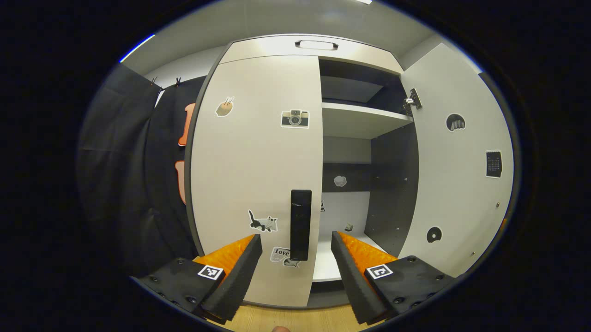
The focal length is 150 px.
Please report the distance between the lens and the point at x=324, y=130. Tell me briefly. Answer: About 0.438 m from the camera.
Give me the range from the camera to the point at x=415, y=200. Tell me briefly. Answer: Somewhere near 0.252 m.
How far is the black vertical handle near x=300, y=224 from where the picture was taken? Tell me briefly. Answer: Roughly 0.205 m from the viewpoint.
